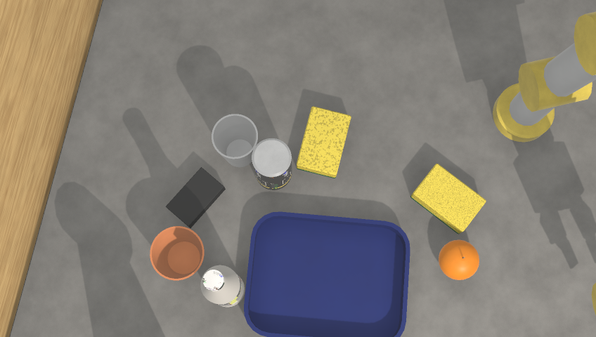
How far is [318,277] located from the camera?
4.273 feet

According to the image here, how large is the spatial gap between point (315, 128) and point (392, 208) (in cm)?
19.9

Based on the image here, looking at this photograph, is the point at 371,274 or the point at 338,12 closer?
the point at 371,274

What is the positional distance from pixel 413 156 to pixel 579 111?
320mm

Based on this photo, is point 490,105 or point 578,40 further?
point 490,105

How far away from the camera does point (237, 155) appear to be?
134.9 cm

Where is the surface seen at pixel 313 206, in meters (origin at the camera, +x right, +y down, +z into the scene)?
(0.027, 0.068, 1.333)

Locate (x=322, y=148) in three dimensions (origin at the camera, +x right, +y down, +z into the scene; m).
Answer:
(0.044, -0.036, 1.323)

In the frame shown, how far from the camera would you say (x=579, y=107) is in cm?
137.4

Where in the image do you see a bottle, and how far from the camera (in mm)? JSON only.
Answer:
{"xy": [222, 286], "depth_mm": 1082}

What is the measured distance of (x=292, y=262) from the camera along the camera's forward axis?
4.292 feet

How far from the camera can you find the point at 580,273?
1.307 m

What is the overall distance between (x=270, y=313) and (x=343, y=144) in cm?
32.2

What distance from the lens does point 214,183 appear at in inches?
51.70

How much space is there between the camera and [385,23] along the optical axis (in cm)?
141.0

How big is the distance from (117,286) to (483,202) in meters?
0.653

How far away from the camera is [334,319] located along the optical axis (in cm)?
128.7

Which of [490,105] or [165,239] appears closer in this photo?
[165,239]
